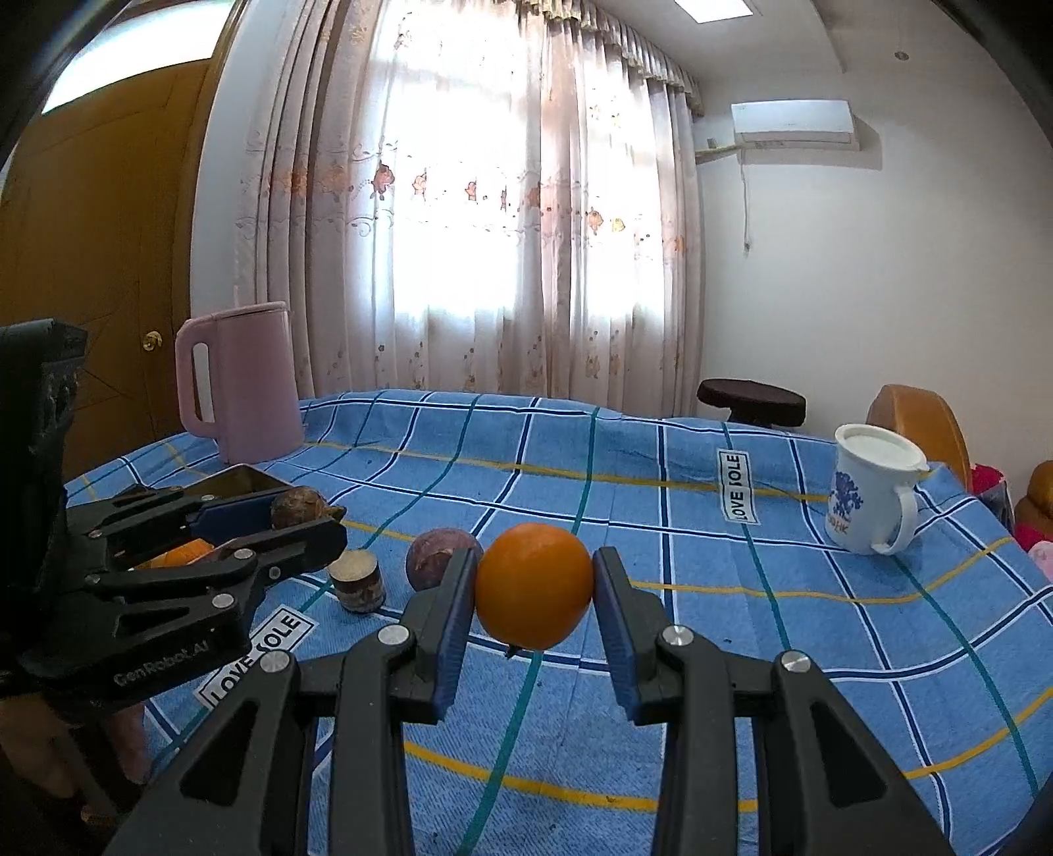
If you sort the pink jug located at column 257, row 423 and the white mug located at column 861, row 512 by x ascending, which is at index 0, the pink jug located at column 257, row 423 or the white mug located at column 861, row 512?
The pink jug.
Viewing this photo the right way up, on which side of the orange located at column 535, row 575 does the pink jug located at column 257, row 423 appear: left or right?
Left.
If the orange located at column 535, row 575 were turned to face away from the white mug located at column 861, row 512, which way would it face in the image, right or left?
Left.
